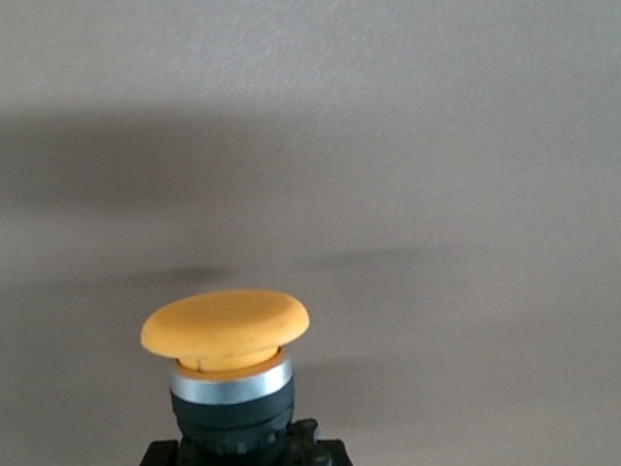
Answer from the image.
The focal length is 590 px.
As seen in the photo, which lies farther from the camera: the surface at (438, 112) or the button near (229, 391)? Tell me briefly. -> the surface at (438, 112)
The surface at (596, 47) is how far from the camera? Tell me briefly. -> 7.8 inches from the camera.
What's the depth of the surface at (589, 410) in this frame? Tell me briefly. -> 9.0 inches or so.
